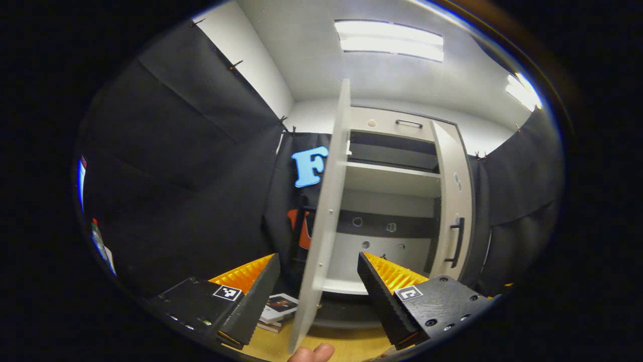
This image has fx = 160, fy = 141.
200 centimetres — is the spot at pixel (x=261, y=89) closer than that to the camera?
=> Yes
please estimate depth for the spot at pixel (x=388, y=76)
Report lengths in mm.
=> 1321
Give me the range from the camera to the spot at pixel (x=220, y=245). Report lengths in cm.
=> 64.6
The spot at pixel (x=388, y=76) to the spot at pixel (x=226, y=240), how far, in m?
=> 2.193
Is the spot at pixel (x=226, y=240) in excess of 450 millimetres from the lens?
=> Yes
